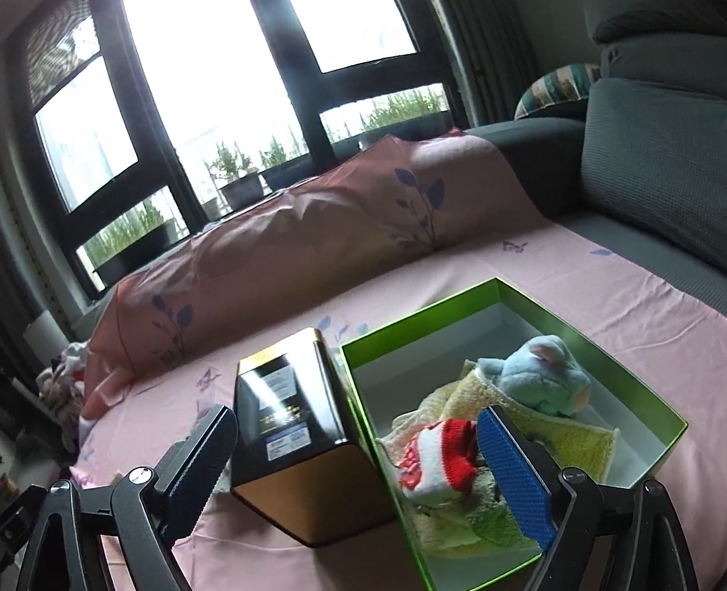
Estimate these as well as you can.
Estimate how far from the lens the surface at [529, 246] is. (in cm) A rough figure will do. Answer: 55cm
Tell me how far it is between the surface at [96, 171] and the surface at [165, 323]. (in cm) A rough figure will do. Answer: 100cm
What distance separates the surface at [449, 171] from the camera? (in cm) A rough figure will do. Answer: 62cm
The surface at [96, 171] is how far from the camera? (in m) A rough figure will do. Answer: 0.97m
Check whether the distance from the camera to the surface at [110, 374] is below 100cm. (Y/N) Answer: Y
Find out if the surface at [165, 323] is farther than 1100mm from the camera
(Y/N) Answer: N
